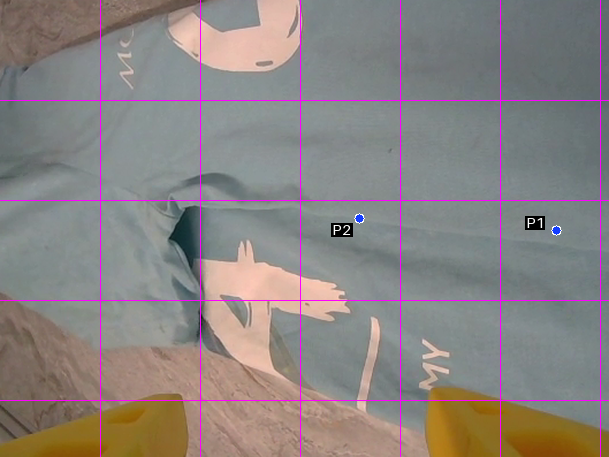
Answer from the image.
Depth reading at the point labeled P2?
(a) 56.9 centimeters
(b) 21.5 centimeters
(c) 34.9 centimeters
(b)
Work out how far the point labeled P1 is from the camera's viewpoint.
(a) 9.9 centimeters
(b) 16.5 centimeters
(b)
